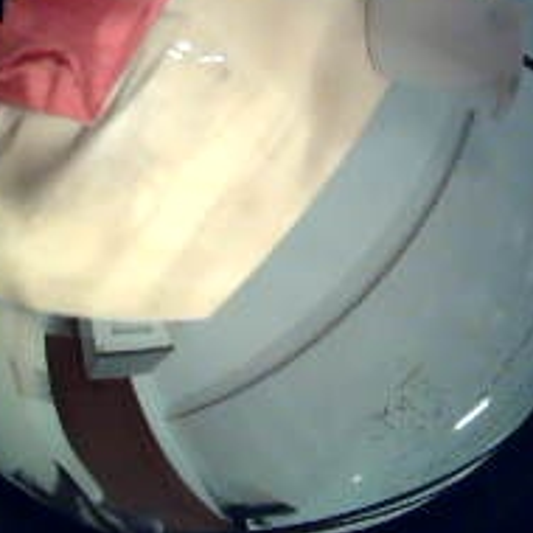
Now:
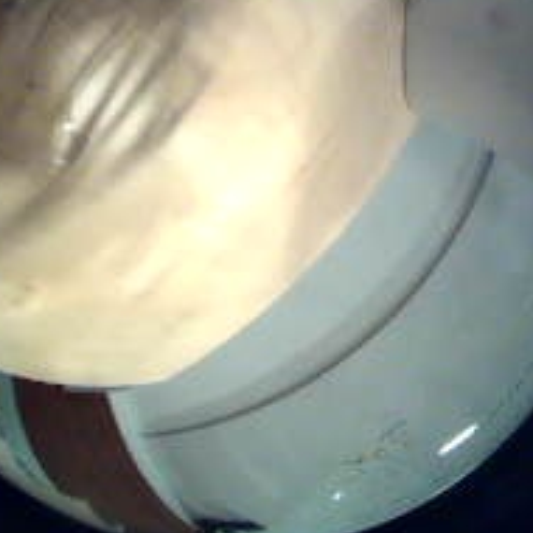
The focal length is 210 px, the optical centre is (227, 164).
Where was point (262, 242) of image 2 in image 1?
[291, 149]
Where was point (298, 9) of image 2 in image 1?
[305, 22]
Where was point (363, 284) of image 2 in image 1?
[365, 237]
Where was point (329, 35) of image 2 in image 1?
[319, 32]
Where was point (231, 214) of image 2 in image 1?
[277, 122]
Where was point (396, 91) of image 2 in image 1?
[364, 62]
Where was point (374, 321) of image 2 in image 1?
[378, 269]
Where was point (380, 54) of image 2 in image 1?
[349, 40]
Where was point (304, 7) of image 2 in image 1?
[307, 20]
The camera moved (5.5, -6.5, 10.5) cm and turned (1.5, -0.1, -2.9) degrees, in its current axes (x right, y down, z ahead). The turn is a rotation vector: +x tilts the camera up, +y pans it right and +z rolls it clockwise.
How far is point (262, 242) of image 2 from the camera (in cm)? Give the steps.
In image 1: (291, 149)
Lens distortion: small
With the camera's turn undone = (291, 149) rotated by (-1.5, 0.1, 2.9) degrees = (292, 158)
Disparity in y = 158 - 242 = -84 px
Pixels from centre = 158 - 164 = -6 px
Depth = (focal length * move down - pixels from centre * move ahead) / disparity = (210 * (-6.5) - (-6) * 10.5) / (-84) = (-1365 - (-63)) / (-84) = -1302 / (-84) = 15.5 cm
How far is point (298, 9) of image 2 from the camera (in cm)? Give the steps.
In image 1: (305, 22)
Lens distortion: too large to triangulate
Depth by eye ≈ 7.9 cm
